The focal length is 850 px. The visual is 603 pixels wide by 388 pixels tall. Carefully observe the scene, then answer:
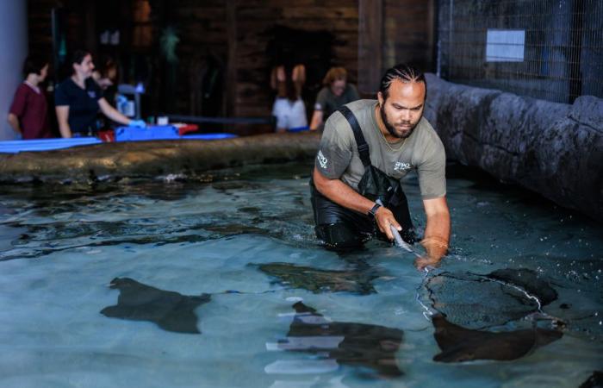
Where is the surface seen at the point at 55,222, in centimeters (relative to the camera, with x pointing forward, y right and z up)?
(745, -216, -25)

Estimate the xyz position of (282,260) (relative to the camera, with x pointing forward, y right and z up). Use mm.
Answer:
(6148, -134, -484)

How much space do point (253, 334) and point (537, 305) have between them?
171 cm

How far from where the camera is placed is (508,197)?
8.73m

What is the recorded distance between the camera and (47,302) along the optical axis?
5.19 metres

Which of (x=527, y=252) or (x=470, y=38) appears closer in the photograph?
(x=527, y=252)

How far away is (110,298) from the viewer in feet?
17.2

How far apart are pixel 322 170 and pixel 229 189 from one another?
352 centimetres

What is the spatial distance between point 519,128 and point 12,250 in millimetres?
4975

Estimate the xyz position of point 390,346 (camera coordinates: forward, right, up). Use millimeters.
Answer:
(4375, 460, -784)

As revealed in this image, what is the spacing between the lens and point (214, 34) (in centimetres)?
1573

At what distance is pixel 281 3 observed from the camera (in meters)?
15.3

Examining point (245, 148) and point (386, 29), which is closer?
point (245, 148)

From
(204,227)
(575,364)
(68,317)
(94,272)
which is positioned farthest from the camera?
(204,227)

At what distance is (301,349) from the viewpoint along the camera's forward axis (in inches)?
170

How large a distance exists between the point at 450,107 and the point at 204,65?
21.5 ft

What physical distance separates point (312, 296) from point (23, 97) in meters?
6.03

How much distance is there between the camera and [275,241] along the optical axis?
6.70 m

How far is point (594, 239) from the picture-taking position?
22.8ft

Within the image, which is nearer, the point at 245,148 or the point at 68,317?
the point at 68,317

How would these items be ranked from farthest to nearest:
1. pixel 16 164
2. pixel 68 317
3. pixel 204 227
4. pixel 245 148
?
1. pixel 245 148
2. pixel 16 164
3. pixel 204 227
4. pixel 68 317

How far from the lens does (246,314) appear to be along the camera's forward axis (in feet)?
16.2

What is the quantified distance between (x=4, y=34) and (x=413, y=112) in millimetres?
7511
